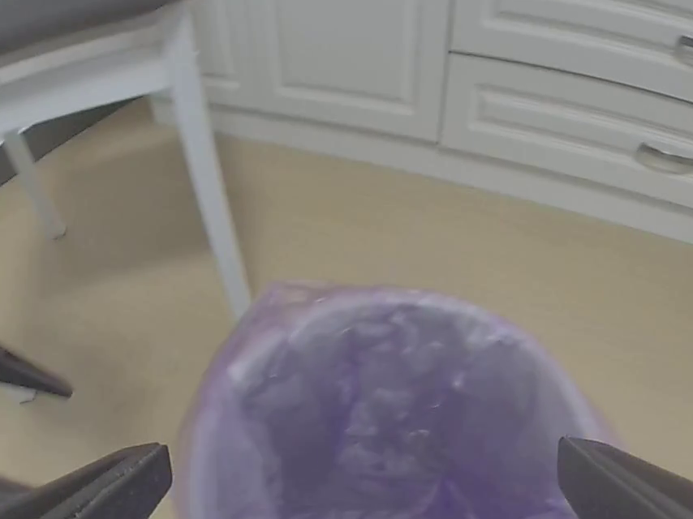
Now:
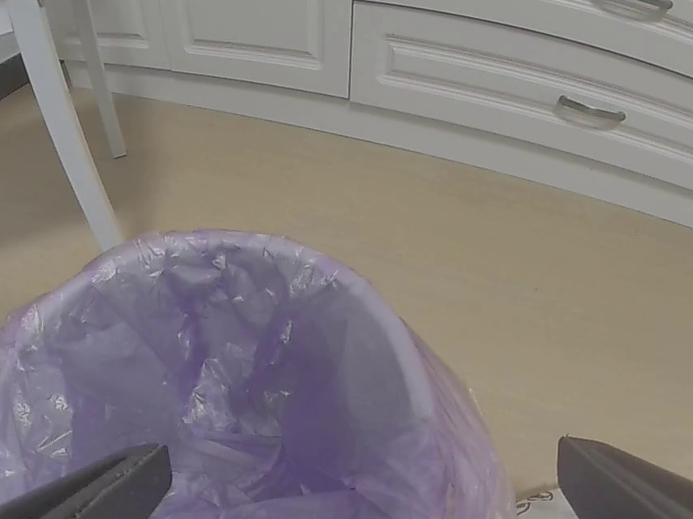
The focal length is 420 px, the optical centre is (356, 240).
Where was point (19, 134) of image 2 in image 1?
[109, 166]
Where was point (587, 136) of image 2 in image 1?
[664, 180]
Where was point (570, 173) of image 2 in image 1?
[647, 214]
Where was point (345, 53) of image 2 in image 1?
[437, 100]
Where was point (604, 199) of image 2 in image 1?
[678, 238]
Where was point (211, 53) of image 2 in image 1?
[302, 96]
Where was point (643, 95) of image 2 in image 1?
out of view
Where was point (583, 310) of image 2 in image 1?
[665, 347]
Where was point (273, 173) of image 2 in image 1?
[368, 213]
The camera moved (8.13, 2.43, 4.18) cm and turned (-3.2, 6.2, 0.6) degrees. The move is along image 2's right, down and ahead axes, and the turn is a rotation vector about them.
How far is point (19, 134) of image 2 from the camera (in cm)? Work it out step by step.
In image 1: (109, 166)
Lens distortion: too large to triangulate
Depth ≈ 79.2 cm
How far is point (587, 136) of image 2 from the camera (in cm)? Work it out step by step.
In image 1: (664, 180)
Lens distortion: too large to triangulate
Depth ≈ 61.7 cm
